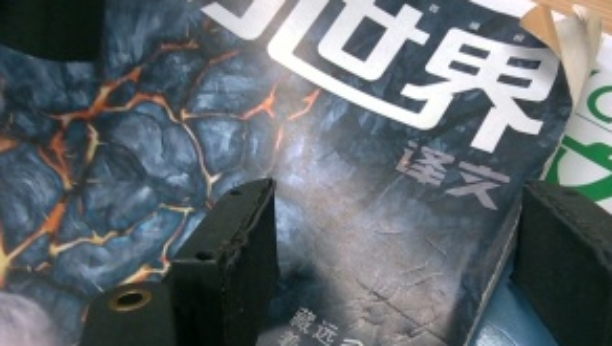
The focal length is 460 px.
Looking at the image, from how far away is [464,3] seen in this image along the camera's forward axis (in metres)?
0.140

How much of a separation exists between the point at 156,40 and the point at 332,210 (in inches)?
3.46

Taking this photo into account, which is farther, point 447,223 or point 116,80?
point 116,80

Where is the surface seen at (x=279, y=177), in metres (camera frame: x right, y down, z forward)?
(-0.006, 0.001, 0.106)

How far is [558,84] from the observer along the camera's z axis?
10.6 centimetres

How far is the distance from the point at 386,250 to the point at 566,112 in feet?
0.201

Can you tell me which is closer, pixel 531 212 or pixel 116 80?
pixel 531 212

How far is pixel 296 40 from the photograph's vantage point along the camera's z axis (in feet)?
0.477

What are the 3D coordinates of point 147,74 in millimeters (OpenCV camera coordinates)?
(-48, -30, 146)

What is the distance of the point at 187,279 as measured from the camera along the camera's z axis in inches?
2.63

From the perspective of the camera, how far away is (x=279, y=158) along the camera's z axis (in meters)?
0.111

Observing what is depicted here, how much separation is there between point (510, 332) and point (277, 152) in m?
0.065

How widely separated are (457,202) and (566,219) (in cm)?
2.2

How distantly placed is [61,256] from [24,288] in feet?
0.040

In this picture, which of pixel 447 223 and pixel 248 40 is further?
pixel 248 40

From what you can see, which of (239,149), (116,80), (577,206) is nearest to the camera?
(577,206)

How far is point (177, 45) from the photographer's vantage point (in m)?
0.148

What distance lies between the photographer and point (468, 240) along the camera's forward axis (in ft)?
0.278

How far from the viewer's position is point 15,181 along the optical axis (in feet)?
0.447

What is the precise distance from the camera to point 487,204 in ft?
0.289

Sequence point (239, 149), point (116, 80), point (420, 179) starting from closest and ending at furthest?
point (420, 179) < point (239, 149) < point (116, 80)

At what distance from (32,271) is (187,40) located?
0.078 metres

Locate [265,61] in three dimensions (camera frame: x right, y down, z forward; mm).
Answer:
(-12, -34, 144)
